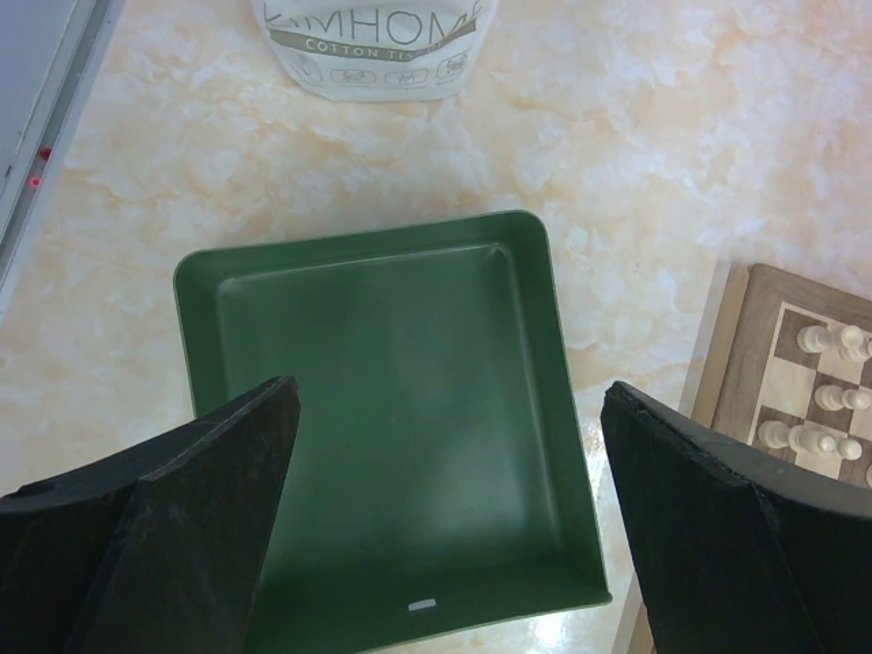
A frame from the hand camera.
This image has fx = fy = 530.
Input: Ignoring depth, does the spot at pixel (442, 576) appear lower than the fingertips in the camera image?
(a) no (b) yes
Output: (b) yes
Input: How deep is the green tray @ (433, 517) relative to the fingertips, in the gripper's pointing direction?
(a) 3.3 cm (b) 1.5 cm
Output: (a) 3.3 cm
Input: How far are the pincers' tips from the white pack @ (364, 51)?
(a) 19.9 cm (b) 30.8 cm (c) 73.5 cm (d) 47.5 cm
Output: (a) 19.9 cm
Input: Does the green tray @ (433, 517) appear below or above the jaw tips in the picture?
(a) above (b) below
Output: (b) below
